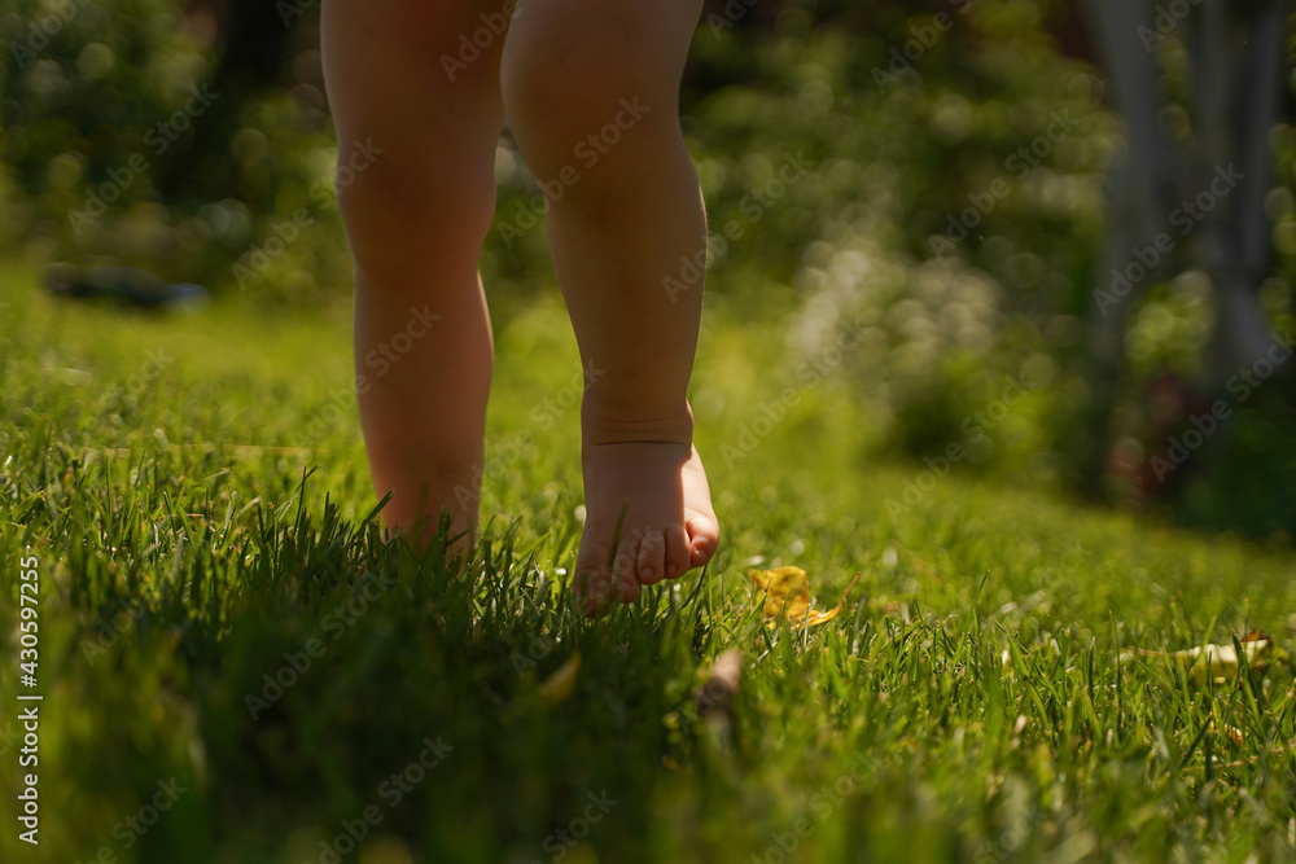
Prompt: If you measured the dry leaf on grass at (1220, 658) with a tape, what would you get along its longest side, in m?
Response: 0.065 meters

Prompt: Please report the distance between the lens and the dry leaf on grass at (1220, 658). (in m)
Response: 0.712 meters

